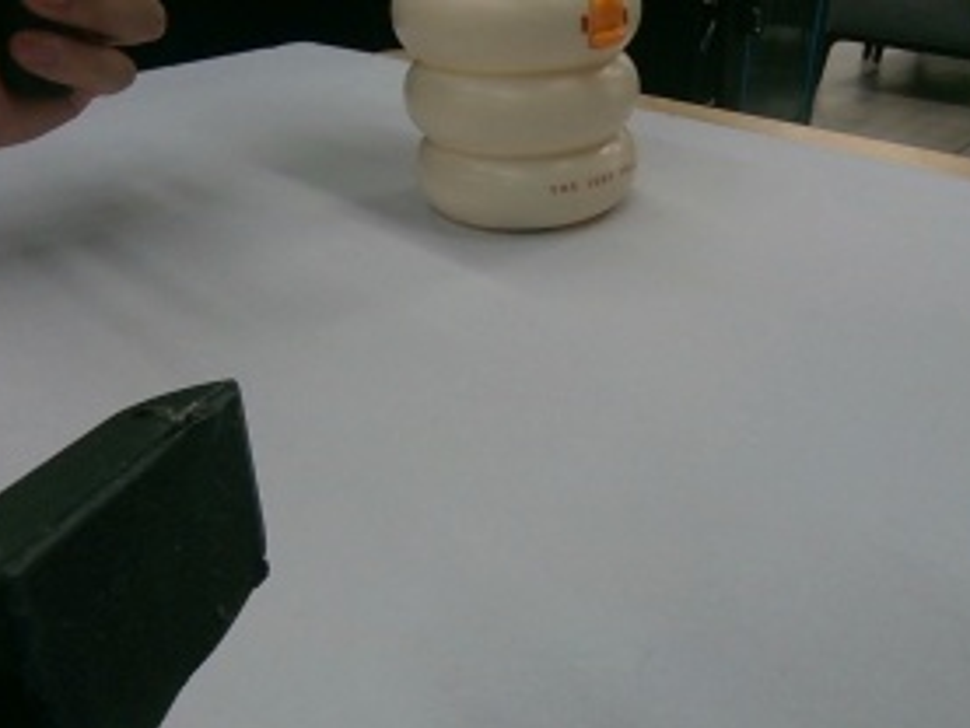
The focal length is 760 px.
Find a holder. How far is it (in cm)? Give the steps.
Pixel: (527, 113)
Opposite edges: (411, 115), (632, 115)
Size in the image = 632 - 411 = 221 px
Physical size: about 9.4 cm
Distance from the camera = focal length * physical size / size in the image = 760 * 9.4 / 221 = 32.3 cm
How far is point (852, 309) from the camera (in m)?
0.279
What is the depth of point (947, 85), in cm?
328.3
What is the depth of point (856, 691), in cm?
15.3
